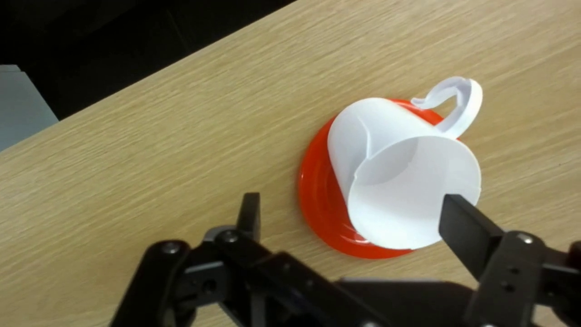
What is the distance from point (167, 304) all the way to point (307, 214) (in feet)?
0.68

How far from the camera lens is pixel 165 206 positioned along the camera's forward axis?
0.29 metres

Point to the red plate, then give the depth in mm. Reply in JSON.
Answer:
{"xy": [319, 190], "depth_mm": 280}

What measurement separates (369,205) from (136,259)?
0.727 ft

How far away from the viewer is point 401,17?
0.25 m

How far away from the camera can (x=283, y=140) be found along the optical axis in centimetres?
27.7

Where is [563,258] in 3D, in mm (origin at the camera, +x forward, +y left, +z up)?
(113, -92, -31)

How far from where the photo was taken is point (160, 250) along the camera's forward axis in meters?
0.10

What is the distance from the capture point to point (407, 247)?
0.20 m

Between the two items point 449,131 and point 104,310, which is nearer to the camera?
point 449,131

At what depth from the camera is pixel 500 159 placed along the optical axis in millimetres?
284

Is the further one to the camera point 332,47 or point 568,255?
point 332,47

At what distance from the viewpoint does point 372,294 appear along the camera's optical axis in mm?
90

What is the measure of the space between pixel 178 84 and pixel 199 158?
0.203 ft

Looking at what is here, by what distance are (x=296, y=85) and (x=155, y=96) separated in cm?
11.4

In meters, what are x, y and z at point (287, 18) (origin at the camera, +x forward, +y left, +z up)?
(0.253, 0.003, 0.111)

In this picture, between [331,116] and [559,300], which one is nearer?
[559,300]

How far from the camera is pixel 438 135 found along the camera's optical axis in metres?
0.18

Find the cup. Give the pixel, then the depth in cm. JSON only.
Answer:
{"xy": [377, 127], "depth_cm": 19.7}
